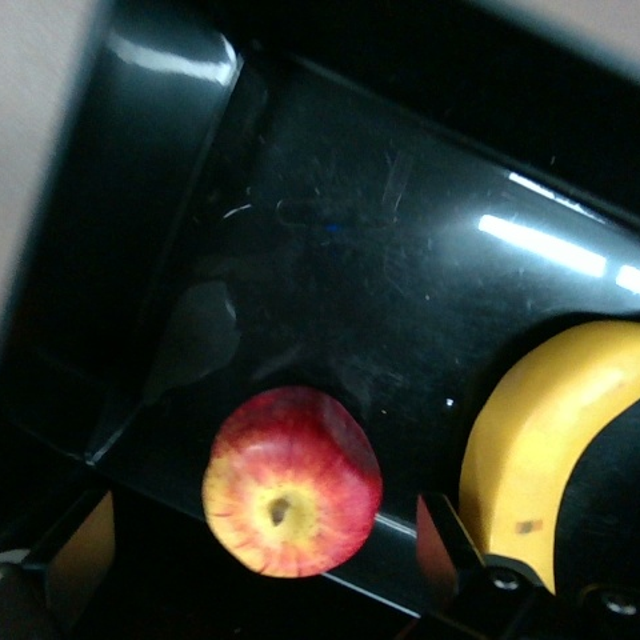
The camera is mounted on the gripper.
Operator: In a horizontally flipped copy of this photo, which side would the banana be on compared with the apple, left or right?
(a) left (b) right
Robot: a
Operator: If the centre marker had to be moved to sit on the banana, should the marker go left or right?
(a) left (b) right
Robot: b
